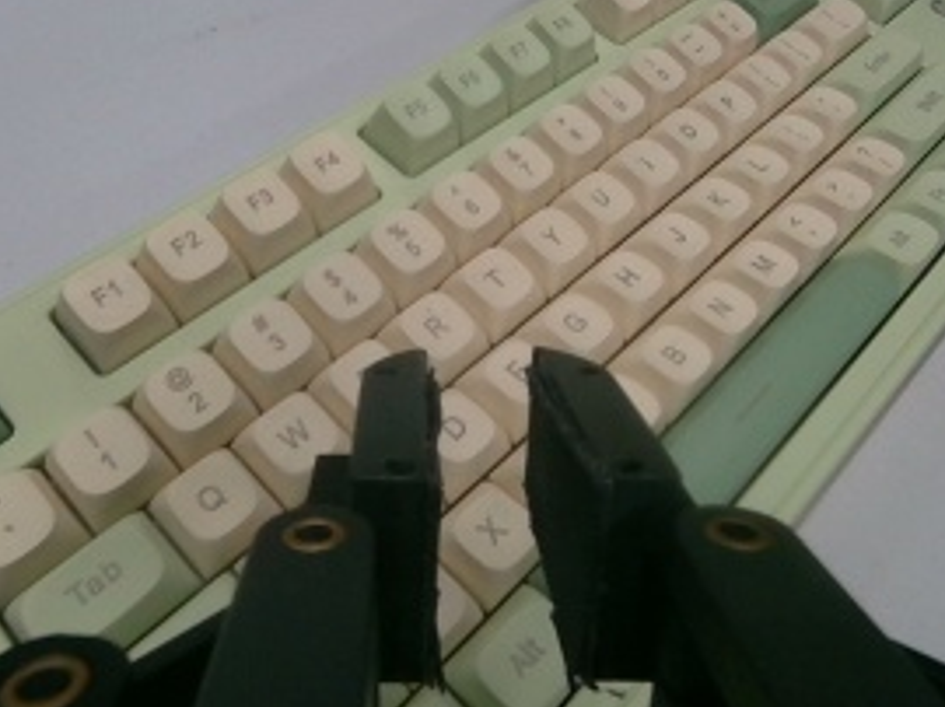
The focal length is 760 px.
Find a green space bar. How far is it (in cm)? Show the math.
Location: (726, 435)
Edges: (752, 340), (816, 400)
Size in the image = √((816 − 752)² + (400 − 340)²) = 88 px
Physical size ≈ 1.8 cm
Distance from the camera = focal length × physical size / size in the image = 760 × 1.8 / 88 = 15.5 cm
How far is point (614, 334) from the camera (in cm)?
16.3
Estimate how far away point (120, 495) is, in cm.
13.3
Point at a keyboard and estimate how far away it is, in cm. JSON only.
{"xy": [705, 187], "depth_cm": 18.9}
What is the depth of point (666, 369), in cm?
15.8
